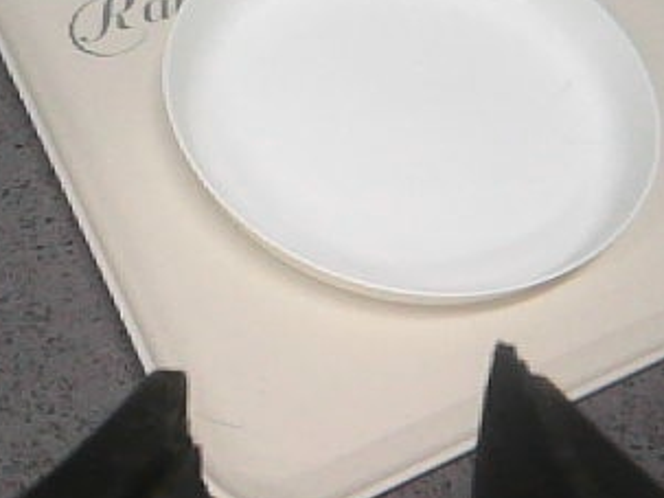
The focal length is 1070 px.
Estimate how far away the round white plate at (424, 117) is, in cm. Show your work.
Real size ≈ 18.0 cm
Edges: (169, 39), (651, 177)
Apparent size = √((651 − 169)² + (177 − 39)²) = 501 px
Distance from the camera = focal length × real size / apparent size = 1070 × 18.0 / 501 = 38.4 cm
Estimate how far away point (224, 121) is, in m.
0.389
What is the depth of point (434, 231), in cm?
37.2
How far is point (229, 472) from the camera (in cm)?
31.5
